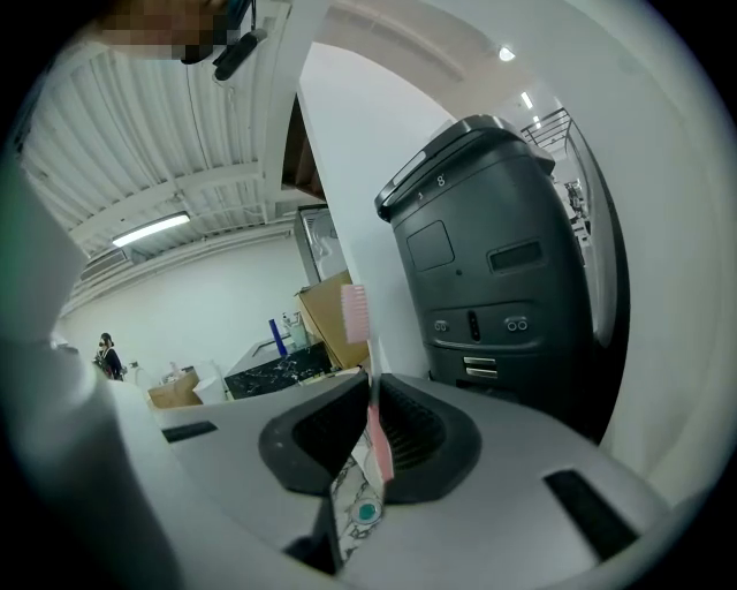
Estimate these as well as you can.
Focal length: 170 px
If I'm looking through this camera, how far away is the surface at (230, 302)? Around 260.0 centimeters
The pink toothbrush and the surface at (314, 262): which of them is farther from the lens? Write absent for anything that's not in the picture. The surface at (314, 262)
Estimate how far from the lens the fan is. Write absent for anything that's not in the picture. absent
